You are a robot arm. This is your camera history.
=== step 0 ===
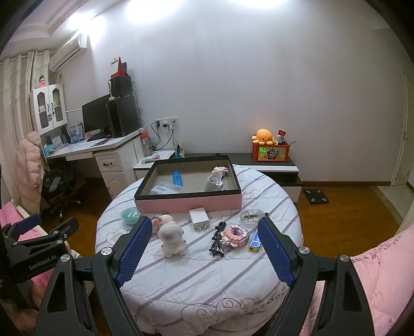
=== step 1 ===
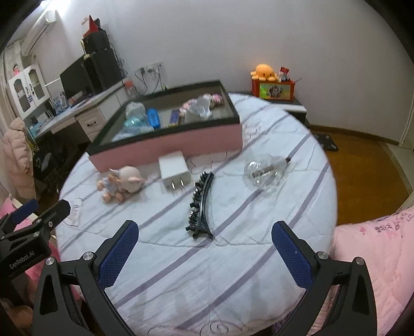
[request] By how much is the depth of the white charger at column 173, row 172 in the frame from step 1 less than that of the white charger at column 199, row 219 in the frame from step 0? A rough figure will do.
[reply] 144 mm
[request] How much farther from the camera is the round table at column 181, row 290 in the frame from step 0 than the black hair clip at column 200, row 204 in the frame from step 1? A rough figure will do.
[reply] 40 mm
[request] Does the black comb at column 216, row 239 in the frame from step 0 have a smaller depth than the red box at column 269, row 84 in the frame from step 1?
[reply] Yes
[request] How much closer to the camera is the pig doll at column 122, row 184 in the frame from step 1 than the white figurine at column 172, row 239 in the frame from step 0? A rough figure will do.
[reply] 75 mm
